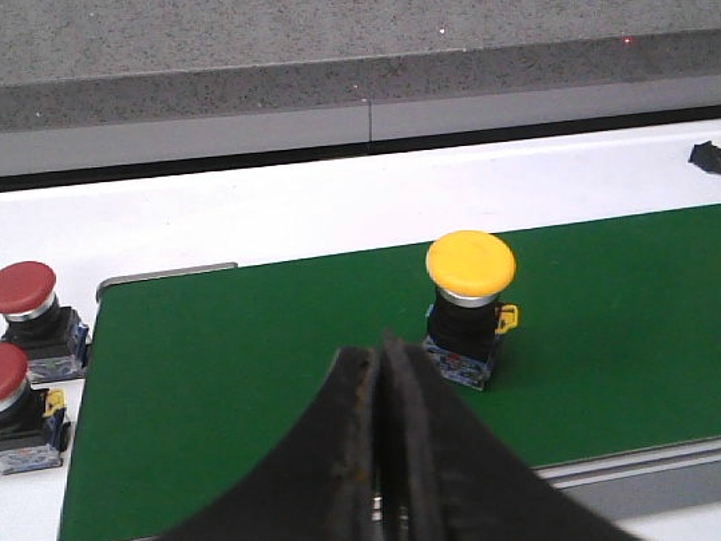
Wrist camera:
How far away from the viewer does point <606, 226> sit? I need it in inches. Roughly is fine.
16 in.

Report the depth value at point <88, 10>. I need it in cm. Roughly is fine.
57 cm.

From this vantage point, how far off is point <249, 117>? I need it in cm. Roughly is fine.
54 cm.

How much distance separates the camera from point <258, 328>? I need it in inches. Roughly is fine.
14 in.

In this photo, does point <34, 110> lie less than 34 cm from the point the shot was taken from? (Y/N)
N.

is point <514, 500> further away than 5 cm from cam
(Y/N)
Y.

